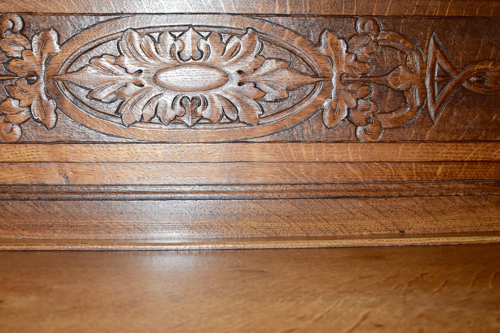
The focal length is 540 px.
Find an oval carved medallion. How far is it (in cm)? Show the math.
Location: (188, 78)
Opposite edges: (47, 78), (328, 78)
Span in pixels = 328 - 47 = 281 px
Actual span: about 34.0 cm
Depth = focal length * actual span / span in pixels = 540 * 34.0 / 281 = 65.3 cm
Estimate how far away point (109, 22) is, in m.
0.65
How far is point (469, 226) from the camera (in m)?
0.67
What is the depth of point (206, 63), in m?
0.66
